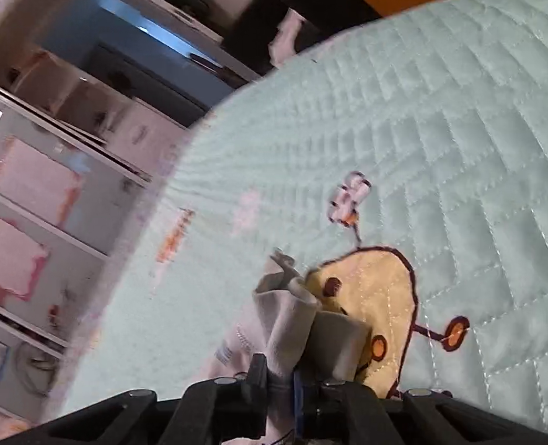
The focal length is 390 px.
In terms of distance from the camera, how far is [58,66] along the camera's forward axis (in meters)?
2.478

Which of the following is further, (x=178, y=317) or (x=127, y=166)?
(x=127, y=166)

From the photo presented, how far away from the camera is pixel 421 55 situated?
19.4 cm

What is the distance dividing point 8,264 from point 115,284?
6.134 feet

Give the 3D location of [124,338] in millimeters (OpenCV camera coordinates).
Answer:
(-207, 154, 495)

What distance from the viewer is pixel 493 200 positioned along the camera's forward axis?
114 mm

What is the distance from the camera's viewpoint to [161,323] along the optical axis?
0.364 meters

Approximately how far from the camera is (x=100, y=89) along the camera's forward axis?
271.5cm

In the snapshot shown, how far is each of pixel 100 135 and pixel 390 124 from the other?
2.555 metres

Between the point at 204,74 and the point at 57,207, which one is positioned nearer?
the point at 57,207

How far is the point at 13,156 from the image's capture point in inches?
84.93

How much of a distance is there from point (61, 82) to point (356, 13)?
2.266m

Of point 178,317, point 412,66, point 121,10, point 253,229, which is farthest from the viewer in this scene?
point 121,10

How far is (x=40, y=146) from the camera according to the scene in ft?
7.286

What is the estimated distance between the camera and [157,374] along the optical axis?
298 millimetres

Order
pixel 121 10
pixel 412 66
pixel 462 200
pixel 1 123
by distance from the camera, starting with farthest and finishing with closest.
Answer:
1. pixel 121 10
2. pixel 1 123
3. pixel 412 66
4. pixel 462 200

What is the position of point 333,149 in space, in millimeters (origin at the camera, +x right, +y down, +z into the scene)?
(36, -45, 236)

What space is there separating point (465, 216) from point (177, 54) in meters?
5.002

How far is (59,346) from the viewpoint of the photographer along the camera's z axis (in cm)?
237.6

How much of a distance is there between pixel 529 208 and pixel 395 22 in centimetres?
20.2

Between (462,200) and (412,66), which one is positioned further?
(412,66)

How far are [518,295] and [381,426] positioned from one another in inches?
2.24

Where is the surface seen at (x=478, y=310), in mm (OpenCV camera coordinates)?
(59, 24, 100)
